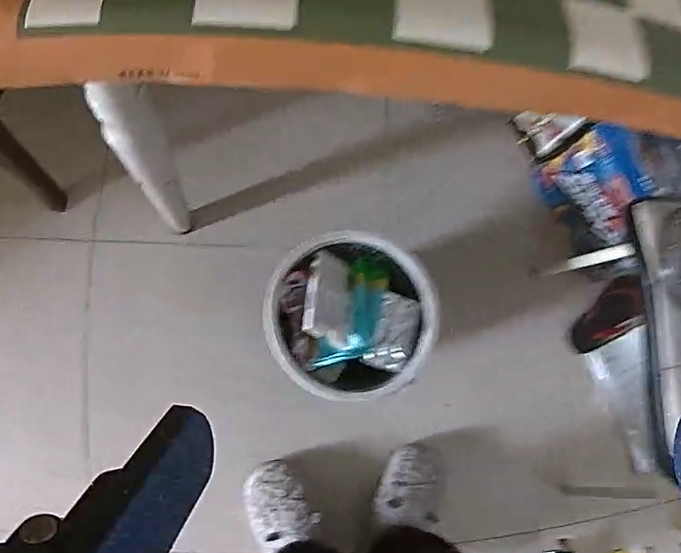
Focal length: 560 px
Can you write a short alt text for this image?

A top-down view of a round bin holding wrappers and other bits of rubbish, with a pair of speckled clogs just below it.

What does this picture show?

It looks down at a tiled floor where someone in speckled shoes stands by a round container of rubbish, with a green-and-white checked surface above and colourful packaging off to the right.

Tell me the distance between point (5,157) and the bin located at (350,317). (Unit: mm)

611

In the actual world, point (553,231) is how far from point (63,495)? (Unit: mm)

1168

Tell me the distance from the viewpoint to point (5,157). (Unit: mm)

764

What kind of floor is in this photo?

It's a pale floor of large tiles with thin lines between them.

